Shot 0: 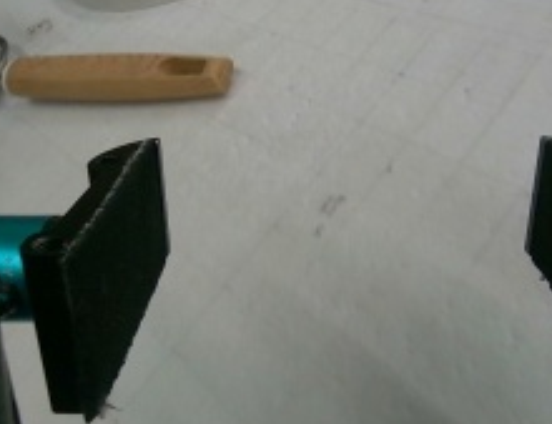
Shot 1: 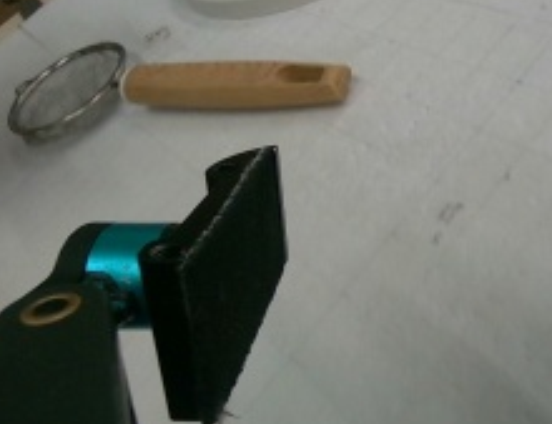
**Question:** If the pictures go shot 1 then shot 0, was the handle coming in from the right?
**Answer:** yes

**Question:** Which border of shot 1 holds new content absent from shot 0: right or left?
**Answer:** left

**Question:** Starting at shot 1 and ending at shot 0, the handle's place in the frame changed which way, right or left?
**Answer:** left

